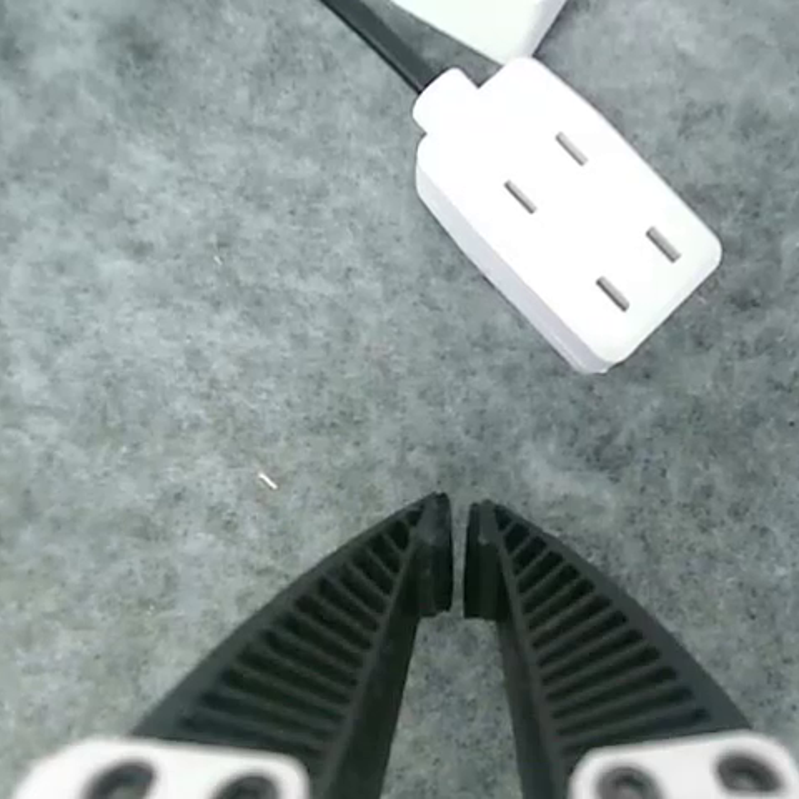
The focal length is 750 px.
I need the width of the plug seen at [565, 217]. 3.3 centimetres
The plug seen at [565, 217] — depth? 12.7 centimetres
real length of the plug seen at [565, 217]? 5.8 centimetres
